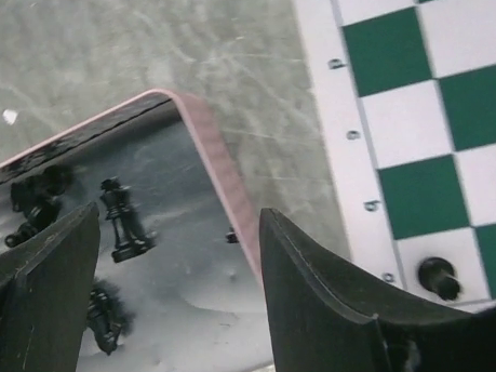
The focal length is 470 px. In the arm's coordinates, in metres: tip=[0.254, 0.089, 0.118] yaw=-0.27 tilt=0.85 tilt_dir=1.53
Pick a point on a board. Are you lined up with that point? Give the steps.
Board: at (470, 3)
Where the gripper would land, going straight down: (218, 196)
Gap right in the picture ≈ 0.113 m
Gap up in the picture ≈ 0.090 m
Picture right, in the arm's axes = (cos(yaw), sin(yaw)) = (cos(-0.27), sin(-0.27)) = (0.964, -0.267)
Picture up, in the arm's axes = (-sin(yaw), cos(yaw)) = (0.267, 0.964)
Move = gap right * picture right + gap up * picture up = 0.113 * (0.964, -0.267) + 0.090 * (0.267, 0.964) = (0.133, 0.057) m
New position = tip + move = (0.254, 0.089) + (0.133, 0.057) = (0.387, 0.146) m
Length of the move = sqrt(0.133^2 + 0.057^2) = 0.145 m
Lined up (within 0.02 m)? 0.145 >= 0.02, so no
